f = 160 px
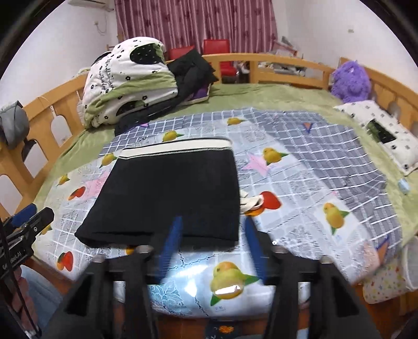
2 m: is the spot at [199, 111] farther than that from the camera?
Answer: No.
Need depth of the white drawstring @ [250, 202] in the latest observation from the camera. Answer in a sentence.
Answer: I'd say 0.307 m.
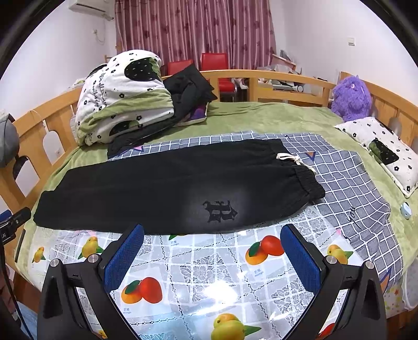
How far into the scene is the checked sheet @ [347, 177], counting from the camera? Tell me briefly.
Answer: Approximately 0.395 m.
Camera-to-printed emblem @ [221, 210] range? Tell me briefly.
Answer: 0.346 m, roughly.
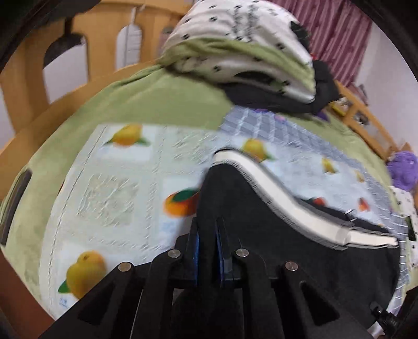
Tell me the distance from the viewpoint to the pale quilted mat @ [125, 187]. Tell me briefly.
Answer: Roughly 0.201 m.
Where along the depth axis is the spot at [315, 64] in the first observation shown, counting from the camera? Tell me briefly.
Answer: Somewhere near 0.839 m.
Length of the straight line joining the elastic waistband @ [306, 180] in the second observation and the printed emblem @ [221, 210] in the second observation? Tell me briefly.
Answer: Around 0.233 m.
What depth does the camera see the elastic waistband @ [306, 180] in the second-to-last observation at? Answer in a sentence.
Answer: I'd say 0.367 m.
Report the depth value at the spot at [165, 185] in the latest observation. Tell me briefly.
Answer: About 0.220 m.
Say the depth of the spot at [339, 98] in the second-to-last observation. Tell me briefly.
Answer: 0.841 m or so.
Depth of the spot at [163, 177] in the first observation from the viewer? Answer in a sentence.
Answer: The camera is 0.335 m from the spot at [163, 177] in the first observation.
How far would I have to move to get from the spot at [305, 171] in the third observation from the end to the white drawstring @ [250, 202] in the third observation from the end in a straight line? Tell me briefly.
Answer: approx 0.191 m
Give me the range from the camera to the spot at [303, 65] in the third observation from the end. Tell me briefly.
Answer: Maybe 0.865 m.
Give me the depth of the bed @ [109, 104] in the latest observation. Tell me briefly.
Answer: Around 0.319 m.
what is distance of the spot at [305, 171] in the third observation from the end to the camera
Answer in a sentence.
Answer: The camera is 0.370 m from the spot at [305, 171] in the third observation from the end.
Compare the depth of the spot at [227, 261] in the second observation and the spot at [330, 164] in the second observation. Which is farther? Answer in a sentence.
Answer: That would be the spot at [330, 164] in the second observation.
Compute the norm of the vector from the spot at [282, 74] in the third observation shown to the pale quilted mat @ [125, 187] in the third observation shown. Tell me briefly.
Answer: Approximately 0.565 m.
